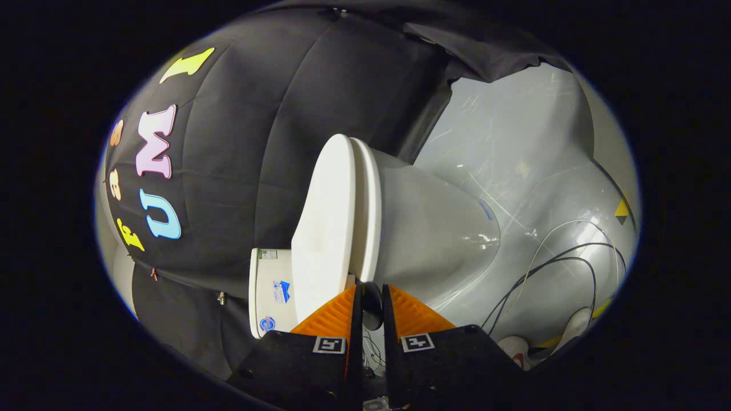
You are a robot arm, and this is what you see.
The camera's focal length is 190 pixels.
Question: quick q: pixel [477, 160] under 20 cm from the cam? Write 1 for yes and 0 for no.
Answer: 0

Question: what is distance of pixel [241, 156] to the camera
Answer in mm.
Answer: 517 mm, roughly.

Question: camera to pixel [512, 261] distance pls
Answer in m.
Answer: The depth is 0.353 m.

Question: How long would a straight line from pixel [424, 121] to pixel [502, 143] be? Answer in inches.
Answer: Estimated: 13.4 in.

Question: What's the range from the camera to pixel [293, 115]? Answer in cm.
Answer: Somewhere near 49.7 cm.

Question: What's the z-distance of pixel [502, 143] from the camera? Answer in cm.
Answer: 40.9 cm, roughly.

